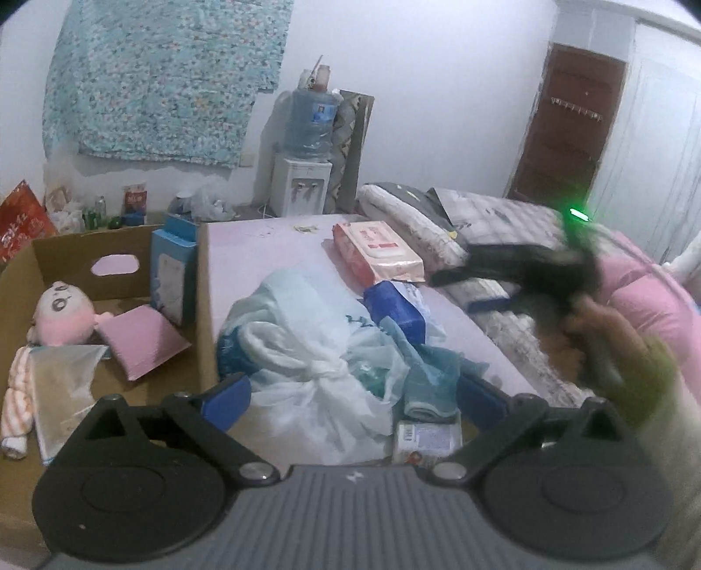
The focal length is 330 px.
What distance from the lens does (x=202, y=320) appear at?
262mm

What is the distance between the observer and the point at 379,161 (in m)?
2.037

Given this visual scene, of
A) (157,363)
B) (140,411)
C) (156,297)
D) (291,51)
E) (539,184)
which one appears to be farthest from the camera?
(539,184)

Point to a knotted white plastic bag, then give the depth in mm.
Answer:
[316, 373], 268 mm

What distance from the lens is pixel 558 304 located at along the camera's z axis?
0.895ft

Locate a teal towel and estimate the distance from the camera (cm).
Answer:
(432, 379), 32.9 cm

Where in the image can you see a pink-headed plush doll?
(66,314)

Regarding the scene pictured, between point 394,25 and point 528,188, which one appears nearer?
point 394,25

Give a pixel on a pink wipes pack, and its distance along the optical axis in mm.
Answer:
(377, 254), 565 mm

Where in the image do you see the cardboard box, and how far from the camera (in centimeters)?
[204,281], 30.4 centimeters

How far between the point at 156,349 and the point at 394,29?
7.002 feet

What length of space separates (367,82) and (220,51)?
35.14 inches

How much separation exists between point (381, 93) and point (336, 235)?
1.602m

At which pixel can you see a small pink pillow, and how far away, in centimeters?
(143, 342), 32.0 centimeters

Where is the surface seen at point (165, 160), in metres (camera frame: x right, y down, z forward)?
(-1.051, -0.741, 1.481)

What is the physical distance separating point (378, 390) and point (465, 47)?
8.074ft

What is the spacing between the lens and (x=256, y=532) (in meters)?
0.043

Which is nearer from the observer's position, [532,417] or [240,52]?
[532,417]

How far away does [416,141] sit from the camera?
6.779ft

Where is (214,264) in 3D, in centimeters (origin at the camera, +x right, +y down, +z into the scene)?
(-25.1, -5.4, 54.2)

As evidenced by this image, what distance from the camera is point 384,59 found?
162.7 centimetres

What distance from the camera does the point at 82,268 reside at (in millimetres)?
346

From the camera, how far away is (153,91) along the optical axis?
1208mm
